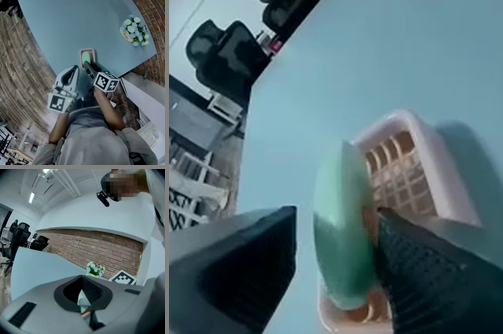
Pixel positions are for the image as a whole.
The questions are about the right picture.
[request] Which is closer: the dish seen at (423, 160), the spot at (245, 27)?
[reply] The dish seen at (423, 160)
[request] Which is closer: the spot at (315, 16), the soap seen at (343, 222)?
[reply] The soap seen at (343, 222)
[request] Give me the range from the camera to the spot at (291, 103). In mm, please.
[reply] 440 millimetres
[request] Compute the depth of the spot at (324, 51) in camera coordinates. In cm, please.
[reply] 44.2 centimetres
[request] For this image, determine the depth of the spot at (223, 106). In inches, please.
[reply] 174.1 inches
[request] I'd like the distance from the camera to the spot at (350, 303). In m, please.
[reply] 0.106 metres
